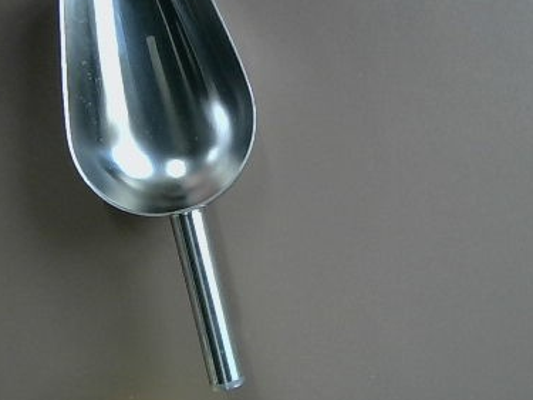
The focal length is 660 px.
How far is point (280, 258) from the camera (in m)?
0.39
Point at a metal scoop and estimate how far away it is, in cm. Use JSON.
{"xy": [157, 91], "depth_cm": 35.0}
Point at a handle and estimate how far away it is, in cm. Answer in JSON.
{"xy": [195, 249], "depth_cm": 33.7}
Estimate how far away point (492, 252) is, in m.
0.39
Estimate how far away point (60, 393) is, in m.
0.40
